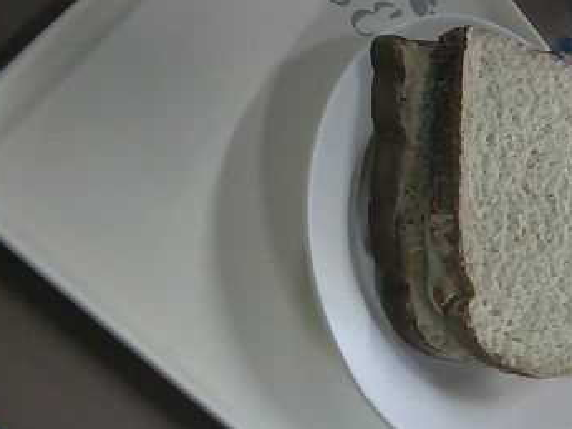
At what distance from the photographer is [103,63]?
0.284 metres

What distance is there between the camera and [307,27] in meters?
0.339

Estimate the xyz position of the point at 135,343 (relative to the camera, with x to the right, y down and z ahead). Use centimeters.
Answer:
(-5.1, 4.4, 26.4)

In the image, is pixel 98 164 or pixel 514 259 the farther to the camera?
pixel 514 259

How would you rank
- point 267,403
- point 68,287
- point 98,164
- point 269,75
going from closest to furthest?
point 68,287, point 98,164, point 267,403, point 269,75

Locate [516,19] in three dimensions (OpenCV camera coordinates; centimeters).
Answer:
(12.4, -10.5, 40.7)

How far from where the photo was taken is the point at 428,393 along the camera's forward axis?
1.109 ft

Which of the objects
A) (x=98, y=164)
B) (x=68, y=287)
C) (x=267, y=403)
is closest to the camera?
(x=68, y=287)

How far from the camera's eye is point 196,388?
278mm

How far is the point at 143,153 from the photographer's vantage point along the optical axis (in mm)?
288

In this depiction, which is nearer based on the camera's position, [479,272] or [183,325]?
[183,325]

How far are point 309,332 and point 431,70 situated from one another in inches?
4.77

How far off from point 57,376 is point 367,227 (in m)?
0.139

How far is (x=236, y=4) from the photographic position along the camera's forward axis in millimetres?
320

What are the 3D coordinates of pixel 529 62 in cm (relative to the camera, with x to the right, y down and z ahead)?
(10.8, -6.8, 33.8)

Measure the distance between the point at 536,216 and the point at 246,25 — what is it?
0.149 m

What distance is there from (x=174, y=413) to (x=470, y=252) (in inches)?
5.06

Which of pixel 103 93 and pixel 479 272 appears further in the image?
pixel 479 272

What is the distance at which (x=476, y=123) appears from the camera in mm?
317

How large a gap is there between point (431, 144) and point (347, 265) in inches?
2.42

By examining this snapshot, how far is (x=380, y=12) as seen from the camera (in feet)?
1.195

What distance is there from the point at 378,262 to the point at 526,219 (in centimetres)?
6.6

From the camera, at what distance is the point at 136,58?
0.958 ft
